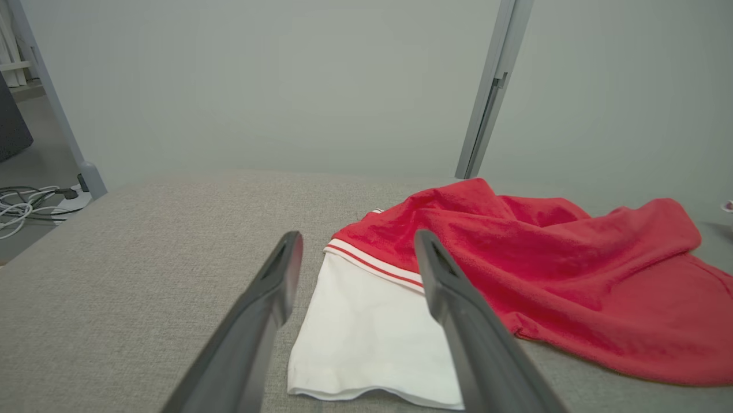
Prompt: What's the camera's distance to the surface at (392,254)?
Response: Maybe 25.4 cm.

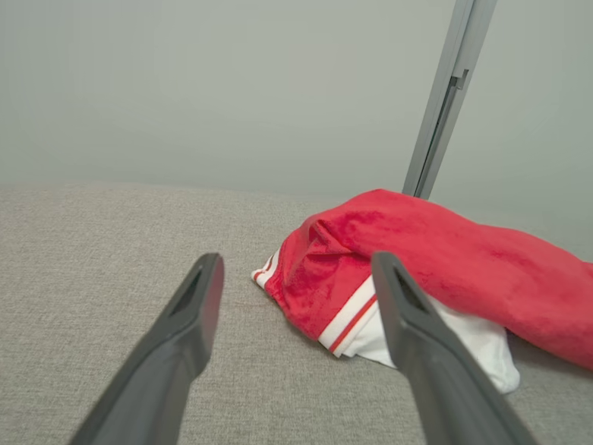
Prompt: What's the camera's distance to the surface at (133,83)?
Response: Maybe 62.9 cm.

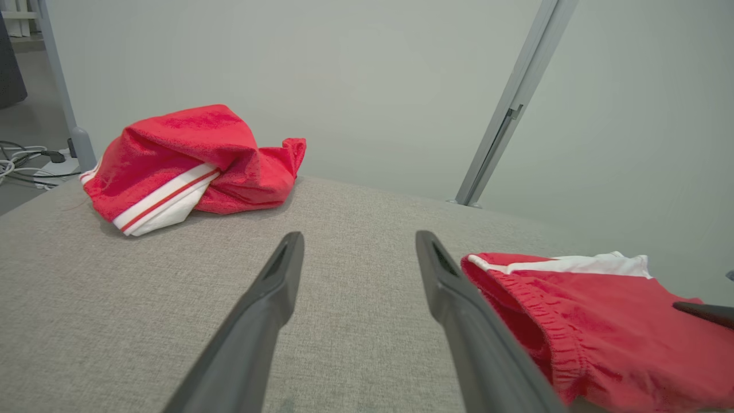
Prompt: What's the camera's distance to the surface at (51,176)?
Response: Maybe 84.1 cm.

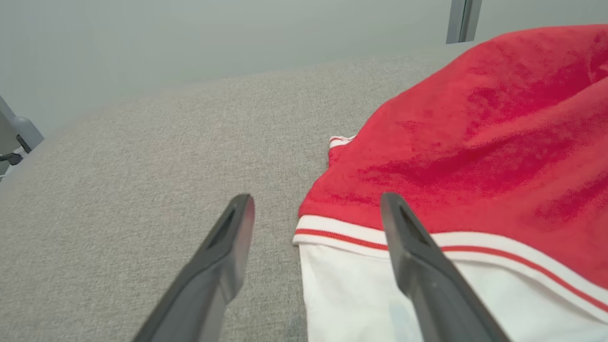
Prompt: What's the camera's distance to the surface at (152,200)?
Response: Maybe 23.5 cm.

